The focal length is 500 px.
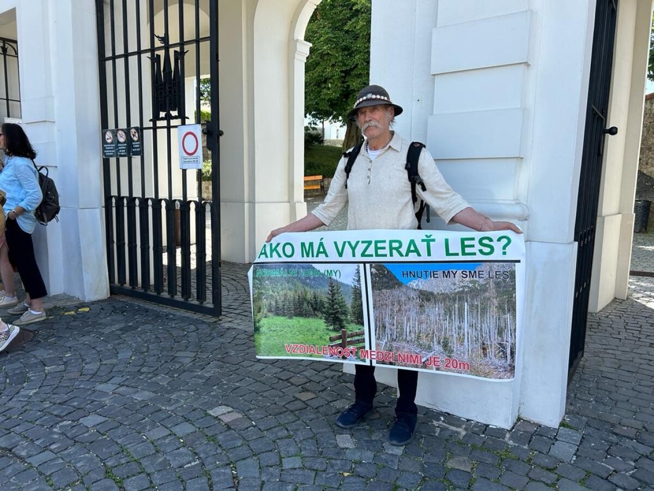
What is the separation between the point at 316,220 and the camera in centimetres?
326

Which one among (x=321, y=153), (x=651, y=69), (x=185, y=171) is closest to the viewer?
(x=185, y=171)

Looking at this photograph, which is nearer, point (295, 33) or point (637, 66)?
point (637, 66)

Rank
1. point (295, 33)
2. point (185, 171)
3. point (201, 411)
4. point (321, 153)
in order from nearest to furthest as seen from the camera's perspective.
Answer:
point (201, 411), point (185, 171), point (295, 33), point (321, 153)

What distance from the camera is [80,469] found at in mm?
2678

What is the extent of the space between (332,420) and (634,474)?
1.69 metres

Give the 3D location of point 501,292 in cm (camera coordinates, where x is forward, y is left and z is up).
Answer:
(263, -92, -25)

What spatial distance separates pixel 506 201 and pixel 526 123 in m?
0.48

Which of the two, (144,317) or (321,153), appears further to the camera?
(321,153)

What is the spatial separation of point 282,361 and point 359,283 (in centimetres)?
154

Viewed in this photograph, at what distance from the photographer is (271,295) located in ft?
10.4

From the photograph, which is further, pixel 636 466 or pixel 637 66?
pixel 637 66

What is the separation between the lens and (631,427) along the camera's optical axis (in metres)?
3.13

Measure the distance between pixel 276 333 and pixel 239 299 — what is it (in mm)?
3030

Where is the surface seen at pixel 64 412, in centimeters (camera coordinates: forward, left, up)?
(331, 175, -111)

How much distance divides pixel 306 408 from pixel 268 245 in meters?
1.14

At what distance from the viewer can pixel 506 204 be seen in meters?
3.03

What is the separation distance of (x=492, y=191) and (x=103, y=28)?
5.05 metres

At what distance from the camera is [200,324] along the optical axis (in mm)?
5109

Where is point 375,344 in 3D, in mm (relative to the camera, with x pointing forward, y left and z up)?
(2955, -286, -588)

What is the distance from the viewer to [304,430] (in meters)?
3.06

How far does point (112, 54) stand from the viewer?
5.79 meters

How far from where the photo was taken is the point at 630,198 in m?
6.38
